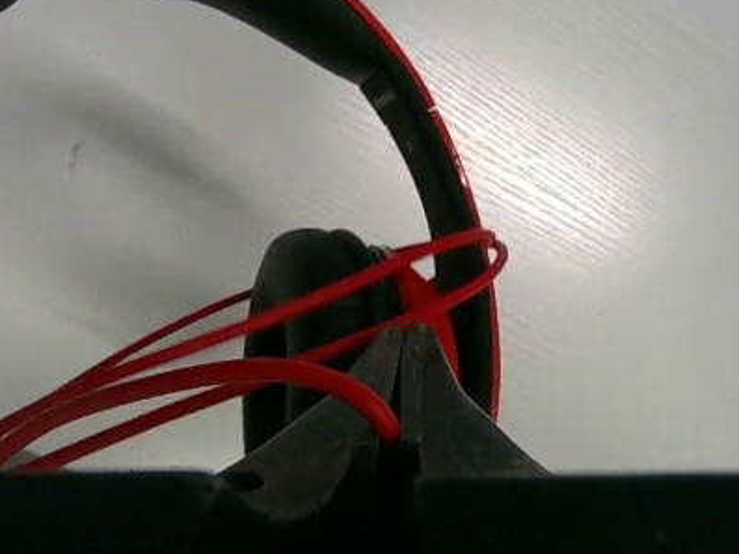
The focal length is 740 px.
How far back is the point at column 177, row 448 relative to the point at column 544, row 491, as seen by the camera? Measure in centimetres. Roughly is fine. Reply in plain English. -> 29 centimetres more distance.
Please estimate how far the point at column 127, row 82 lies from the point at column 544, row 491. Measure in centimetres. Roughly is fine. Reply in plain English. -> Estimated: 31 centimetres.
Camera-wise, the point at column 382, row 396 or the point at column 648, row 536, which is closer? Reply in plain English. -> The nearer one is the point at column 648, row 536.
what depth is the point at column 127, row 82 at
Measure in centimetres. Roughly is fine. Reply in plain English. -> Somewhere near 31 centimetres.
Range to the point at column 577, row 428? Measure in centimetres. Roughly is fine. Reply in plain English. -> That's 36 centimetres.
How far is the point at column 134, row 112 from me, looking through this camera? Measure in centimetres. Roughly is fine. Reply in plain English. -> About 31 centimetres from the camera.
